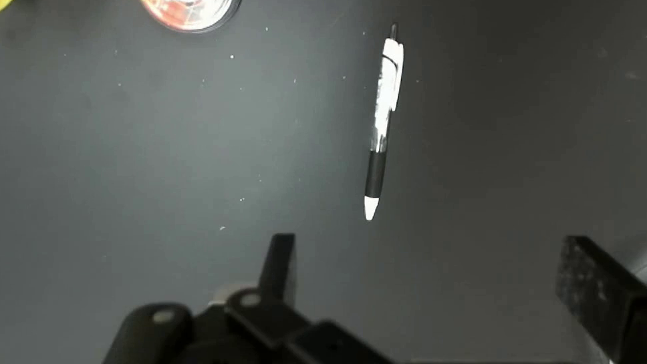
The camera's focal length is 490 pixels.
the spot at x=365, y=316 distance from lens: 0.410 m
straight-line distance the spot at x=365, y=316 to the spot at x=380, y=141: 0.152 m
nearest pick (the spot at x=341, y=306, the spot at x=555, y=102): the spot at x=555, y=102
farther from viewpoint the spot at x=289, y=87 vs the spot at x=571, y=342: the spot at x=571, y=342
